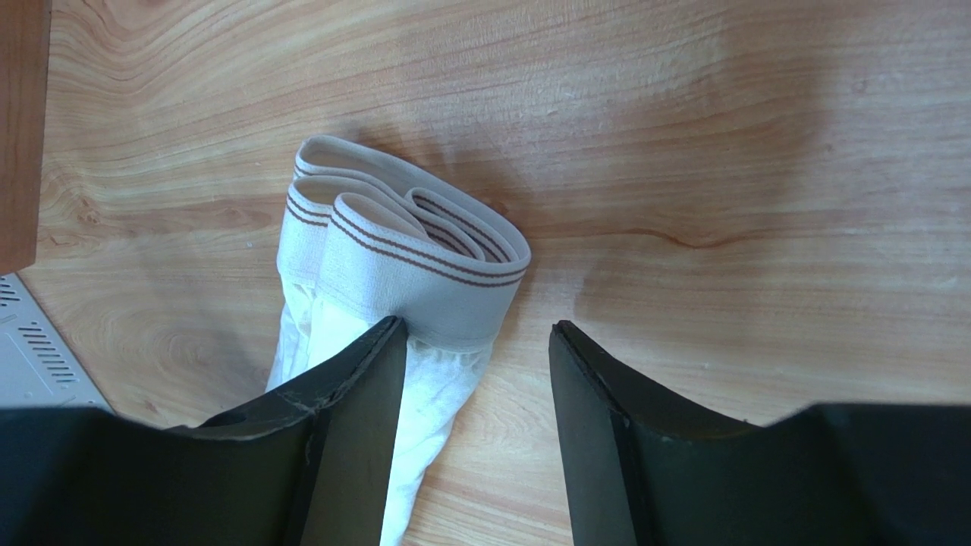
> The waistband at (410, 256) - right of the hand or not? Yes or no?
No.
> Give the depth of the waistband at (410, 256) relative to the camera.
~5 inches.
